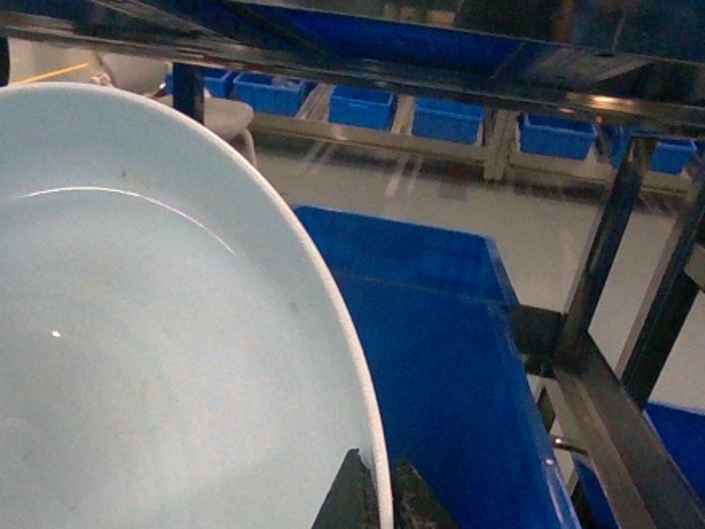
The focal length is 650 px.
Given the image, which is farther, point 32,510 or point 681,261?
point 681,261

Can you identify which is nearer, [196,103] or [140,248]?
[140,248]

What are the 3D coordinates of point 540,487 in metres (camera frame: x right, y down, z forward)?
(0.097, 0.116, 0.329)

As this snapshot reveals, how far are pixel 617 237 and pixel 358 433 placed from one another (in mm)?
972

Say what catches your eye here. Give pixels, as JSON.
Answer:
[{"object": "blue tray", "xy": [450, 394]}]

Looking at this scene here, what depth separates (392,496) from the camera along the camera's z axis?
0.084 metres

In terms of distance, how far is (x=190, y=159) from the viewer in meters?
0.120

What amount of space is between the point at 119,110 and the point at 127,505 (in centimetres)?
7.6

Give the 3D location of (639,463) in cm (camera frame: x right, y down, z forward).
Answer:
(32.2, 22.4, 72.0)

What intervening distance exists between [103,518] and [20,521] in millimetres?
20

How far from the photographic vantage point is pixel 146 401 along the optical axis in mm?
123

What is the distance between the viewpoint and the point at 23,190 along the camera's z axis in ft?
0.459

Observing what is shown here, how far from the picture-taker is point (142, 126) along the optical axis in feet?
0.404

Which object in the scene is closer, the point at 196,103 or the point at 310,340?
the point at 310,340

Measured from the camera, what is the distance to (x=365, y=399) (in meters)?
0.089

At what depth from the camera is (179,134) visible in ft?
0.390

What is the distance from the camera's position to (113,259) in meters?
0.134

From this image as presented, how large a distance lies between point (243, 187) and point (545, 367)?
1015 mm
